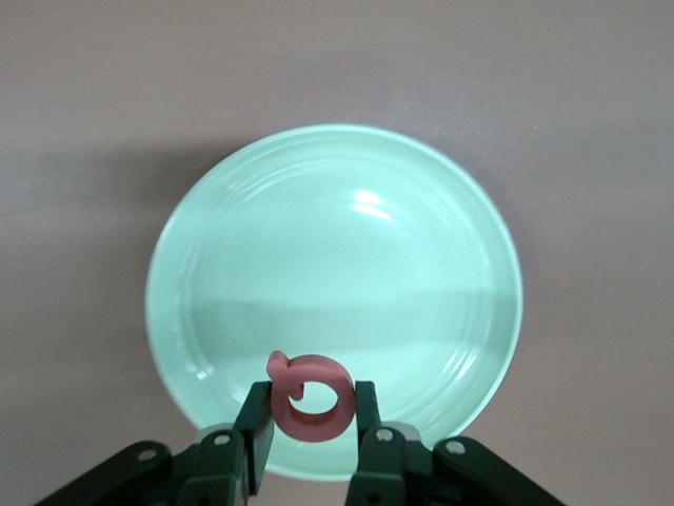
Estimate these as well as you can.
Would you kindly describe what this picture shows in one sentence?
A black two-fingered gripper holds a small pink ring-shaped object with a curled tip over a round, pale green plate on a plain greyish surface.
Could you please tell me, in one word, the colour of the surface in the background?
Grey
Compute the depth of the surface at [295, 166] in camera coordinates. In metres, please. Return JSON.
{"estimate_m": 0.212}
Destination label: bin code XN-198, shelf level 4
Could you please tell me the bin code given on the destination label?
The bin code is XN-198.
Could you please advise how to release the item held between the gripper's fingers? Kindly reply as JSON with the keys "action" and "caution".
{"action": "Lower the item gently until it is supported, then open the fingers slowly.", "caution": "Avoid dropping it or letting it roll away."}
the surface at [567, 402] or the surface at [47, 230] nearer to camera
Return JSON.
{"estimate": "surface at [47, 230]"}
